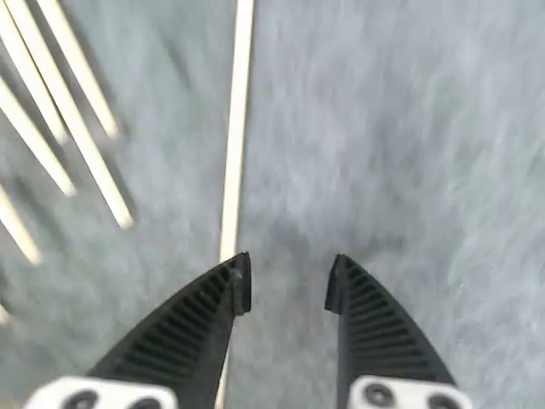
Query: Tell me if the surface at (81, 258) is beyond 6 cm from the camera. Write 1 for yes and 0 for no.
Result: 1
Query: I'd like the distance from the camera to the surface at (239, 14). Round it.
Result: 15 cm
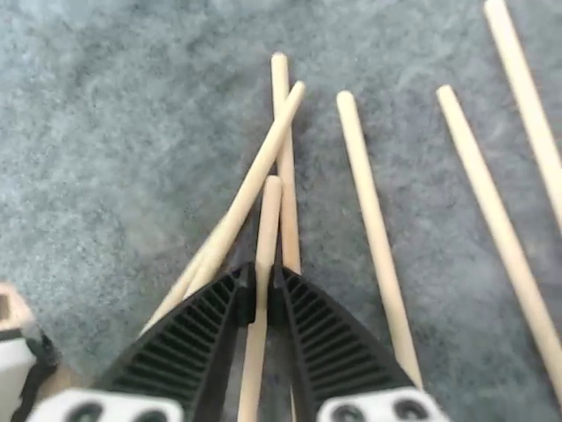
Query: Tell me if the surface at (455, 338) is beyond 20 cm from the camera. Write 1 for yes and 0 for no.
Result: 0
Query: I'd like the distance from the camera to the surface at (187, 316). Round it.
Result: 10 cm
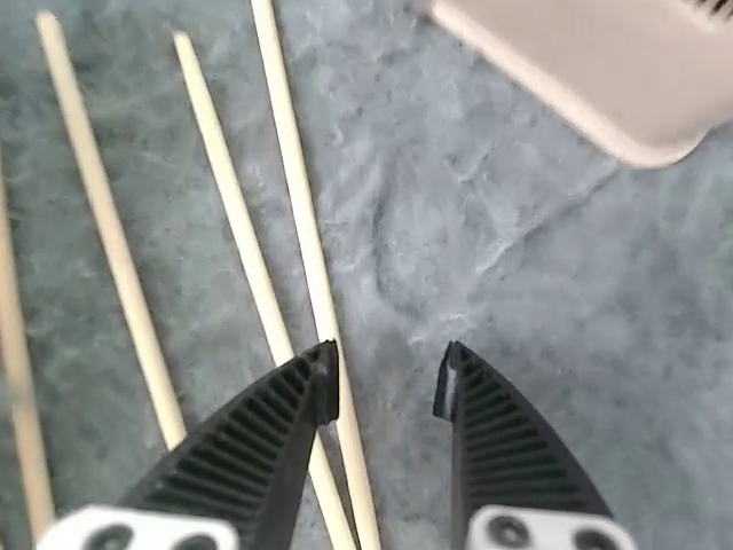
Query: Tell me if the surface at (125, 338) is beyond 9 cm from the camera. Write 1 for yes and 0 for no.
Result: 1
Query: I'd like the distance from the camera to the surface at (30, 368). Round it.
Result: 15 cm
